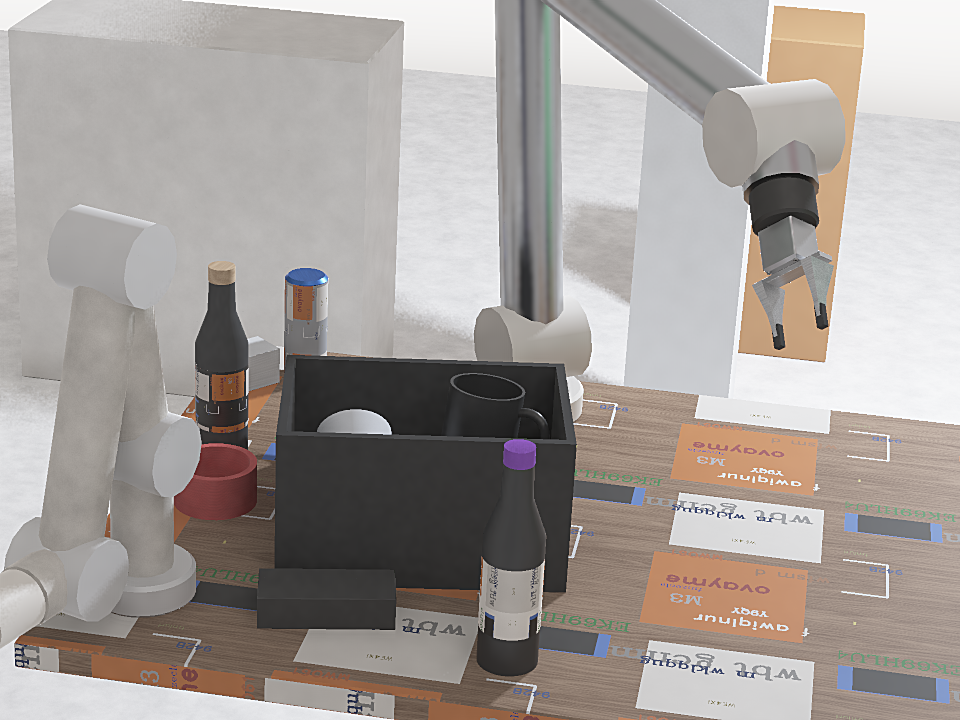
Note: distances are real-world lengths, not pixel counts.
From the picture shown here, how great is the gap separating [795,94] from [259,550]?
2.395 ft

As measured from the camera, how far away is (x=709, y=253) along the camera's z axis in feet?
13.041

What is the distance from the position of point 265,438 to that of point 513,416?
1.360ft

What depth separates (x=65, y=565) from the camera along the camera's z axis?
202.0 centimetres

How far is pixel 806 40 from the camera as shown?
4.552 m

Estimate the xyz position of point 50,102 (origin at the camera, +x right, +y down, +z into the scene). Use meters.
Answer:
(-0.859, -0.515, 4.293)

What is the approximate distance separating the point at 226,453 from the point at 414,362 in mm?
243

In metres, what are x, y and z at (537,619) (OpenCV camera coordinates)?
(0.055, 0.248, 2.051)

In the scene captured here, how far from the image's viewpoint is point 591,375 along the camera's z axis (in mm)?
4701

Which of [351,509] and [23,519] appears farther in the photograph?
[23,519]

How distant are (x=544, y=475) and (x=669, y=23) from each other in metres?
0.503

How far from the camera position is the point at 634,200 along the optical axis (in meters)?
5.782

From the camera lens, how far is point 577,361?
2566 mm

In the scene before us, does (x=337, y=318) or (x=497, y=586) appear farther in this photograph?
(x=337, y=318)

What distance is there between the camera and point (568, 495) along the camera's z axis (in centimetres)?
216.7

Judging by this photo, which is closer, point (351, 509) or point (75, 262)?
point (75, 262)

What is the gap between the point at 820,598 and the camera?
2.227 m
